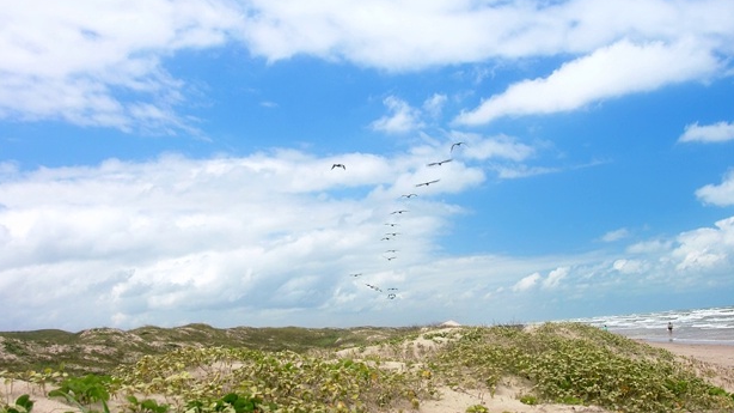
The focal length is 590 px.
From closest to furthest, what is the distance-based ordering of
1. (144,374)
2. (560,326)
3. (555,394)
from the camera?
1. (144,374)
2. (555,394)
3. (560,326)

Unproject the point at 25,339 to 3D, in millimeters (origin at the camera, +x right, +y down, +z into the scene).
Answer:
(-25674, 10000, 43860)

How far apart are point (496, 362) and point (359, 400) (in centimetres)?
690

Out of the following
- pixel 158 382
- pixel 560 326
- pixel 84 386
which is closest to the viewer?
pixel 84 386

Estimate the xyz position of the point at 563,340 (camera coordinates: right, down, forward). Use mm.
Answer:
(8324, 5679, 24825)

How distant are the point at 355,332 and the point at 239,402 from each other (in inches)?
2355

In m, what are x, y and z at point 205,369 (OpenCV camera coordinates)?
(-3.79, 3.81, 13.66)

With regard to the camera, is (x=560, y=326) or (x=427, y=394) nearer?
(x=427, y=394)

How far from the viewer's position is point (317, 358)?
14448 millimetres

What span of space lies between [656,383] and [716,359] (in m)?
26.9

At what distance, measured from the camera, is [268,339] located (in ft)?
205

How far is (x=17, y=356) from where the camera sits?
36789 mm

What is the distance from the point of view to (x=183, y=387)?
1105 cm

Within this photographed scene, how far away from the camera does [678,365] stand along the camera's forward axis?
25.8 m

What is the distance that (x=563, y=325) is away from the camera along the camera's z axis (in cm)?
3434

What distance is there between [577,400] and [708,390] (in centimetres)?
627

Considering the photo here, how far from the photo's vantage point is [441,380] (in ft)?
51.2

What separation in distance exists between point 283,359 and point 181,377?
12.4 ft

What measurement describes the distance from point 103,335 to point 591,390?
40.2m

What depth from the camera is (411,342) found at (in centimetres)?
2574

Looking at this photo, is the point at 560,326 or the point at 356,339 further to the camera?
the point at 356,339

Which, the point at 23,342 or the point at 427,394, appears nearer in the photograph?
the point at 427,394

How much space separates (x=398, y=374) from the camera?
1430 centimetres
